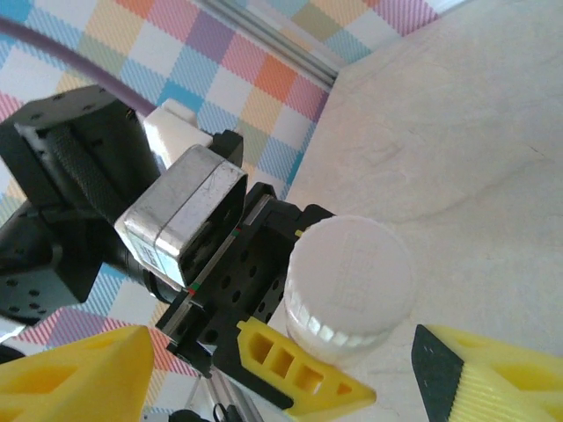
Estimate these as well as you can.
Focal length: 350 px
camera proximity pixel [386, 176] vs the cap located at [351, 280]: cap located at [351, 280]
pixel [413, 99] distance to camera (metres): 0.530
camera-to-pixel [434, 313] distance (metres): 0.357
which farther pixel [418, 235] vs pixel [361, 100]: pixel [361, 100]
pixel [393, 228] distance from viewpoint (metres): 0.458
